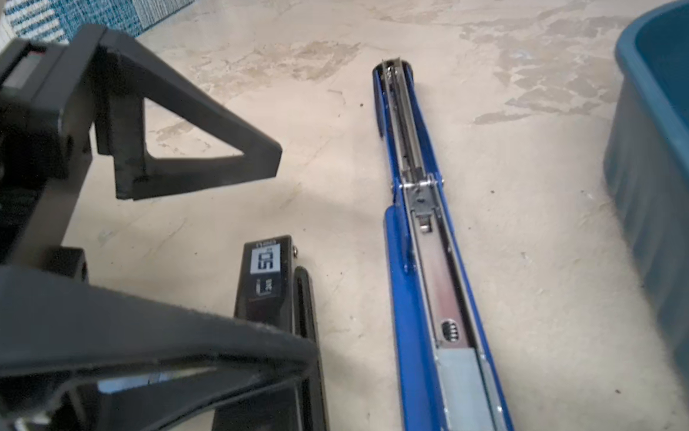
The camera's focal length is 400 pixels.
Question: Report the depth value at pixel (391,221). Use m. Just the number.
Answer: 0.221

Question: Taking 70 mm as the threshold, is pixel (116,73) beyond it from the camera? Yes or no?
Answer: yes

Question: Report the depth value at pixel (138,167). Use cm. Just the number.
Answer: 16.7

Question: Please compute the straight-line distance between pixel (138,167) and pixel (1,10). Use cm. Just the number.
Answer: 8.1

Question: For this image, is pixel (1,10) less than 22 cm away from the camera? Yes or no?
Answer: yes

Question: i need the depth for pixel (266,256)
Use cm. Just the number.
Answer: 17.1

